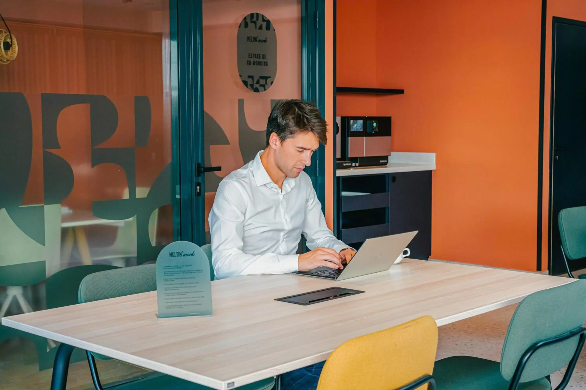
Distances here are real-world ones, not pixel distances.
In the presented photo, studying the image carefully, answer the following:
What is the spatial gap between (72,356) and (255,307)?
1509 millimetres

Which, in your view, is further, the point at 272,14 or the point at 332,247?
the point at 272,14

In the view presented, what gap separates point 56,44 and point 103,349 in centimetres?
178

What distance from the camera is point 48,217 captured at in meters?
2.79

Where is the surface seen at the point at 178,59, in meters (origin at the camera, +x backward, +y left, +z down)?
(-3.17, 0.54, -0.64)

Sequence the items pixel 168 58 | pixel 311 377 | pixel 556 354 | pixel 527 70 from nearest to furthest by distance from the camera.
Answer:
pixel 556 354, pixel 311 377, pixel 168 58, pixel 527 70

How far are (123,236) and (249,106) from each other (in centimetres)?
98

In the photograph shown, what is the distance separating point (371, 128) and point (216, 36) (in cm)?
205

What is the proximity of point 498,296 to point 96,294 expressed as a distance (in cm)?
114

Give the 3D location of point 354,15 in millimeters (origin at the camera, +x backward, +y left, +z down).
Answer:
(-5629, -508, -1497)

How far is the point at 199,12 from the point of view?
324cm

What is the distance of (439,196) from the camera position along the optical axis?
550 cm

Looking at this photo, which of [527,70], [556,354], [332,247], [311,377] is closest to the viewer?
[556,354]

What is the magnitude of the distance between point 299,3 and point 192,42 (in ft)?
2.74

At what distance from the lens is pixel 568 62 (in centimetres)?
505

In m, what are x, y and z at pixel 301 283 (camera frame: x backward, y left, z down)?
(-2.06, -0.02, 0.27)

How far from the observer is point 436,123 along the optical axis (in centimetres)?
550

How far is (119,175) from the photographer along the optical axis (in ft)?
9.88

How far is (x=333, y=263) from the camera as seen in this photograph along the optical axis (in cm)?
216

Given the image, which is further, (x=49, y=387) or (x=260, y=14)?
(x=260, y=14)

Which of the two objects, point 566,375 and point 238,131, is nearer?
point 566,375

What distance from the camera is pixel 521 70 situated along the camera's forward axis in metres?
4.95

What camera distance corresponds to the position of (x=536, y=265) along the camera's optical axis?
194 inches
